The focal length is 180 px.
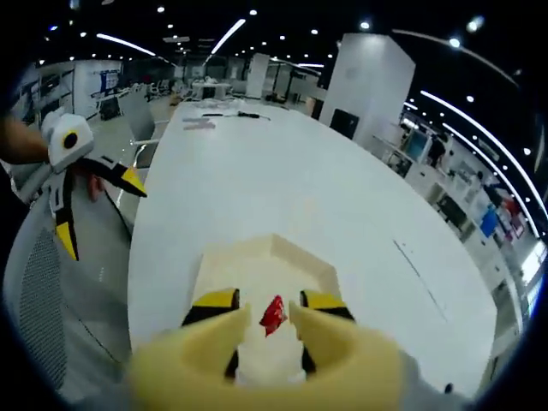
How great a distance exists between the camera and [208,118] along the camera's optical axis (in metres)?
0.834

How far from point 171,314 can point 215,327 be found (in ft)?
0.599

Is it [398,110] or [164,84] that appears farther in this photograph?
[164,84]

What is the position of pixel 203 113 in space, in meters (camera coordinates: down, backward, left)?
(-0.586, -0.914, 0.400)

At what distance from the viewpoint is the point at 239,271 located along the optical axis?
9.98 inches

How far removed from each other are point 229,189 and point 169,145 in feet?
1.131

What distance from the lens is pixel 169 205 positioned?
1.080ft

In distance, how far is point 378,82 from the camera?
1.813 m

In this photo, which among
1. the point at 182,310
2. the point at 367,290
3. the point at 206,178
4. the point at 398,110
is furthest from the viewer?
the point at 398,110

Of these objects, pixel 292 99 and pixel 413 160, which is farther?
pixel 292 99

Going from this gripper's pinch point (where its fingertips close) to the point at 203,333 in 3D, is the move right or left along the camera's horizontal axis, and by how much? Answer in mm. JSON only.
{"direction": "left", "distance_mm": 38}

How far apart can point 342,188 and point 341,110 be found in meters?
2.430

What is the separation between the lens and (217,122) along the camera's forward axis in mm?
823

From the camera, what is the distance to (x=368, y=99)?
2034 mm

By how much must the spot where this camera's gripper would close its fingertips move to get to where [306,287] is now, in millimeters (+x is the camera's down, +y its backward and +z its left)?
(61, -126, -45)

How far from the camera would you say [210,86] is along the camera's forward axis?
401.6cm

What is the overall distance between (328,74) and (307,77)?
2.830 m

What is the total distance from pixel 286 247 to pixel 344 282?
12.4 centimetres

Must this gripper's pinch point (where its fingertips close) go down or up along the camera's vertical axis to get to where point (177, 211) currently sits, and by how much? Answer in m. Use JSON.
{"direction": "up", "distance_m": 0.055}

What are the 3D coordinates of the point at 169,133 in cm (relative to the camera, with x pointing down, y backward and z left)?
(-33.0, -62.5, 42.8)

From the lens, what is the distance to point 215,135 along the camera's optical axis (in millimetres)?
661

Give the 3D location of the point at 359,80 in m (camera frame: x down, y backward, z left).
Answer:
(-2.081, -2.033, -1.413)

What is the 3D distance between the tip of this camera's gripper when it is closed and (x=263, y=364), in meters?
0.133

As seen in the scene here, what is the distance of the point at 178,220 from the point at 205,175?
16.6 centimetres

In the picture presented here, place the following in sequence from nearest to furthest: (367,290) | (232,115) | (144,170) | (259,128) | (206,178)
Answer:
(367,290)
(206,178)
(259,128)
(232,115)
(144,170)

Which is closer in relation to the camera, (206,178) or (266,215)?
(266,215)

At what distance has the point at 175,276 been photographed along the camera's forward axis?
226mm
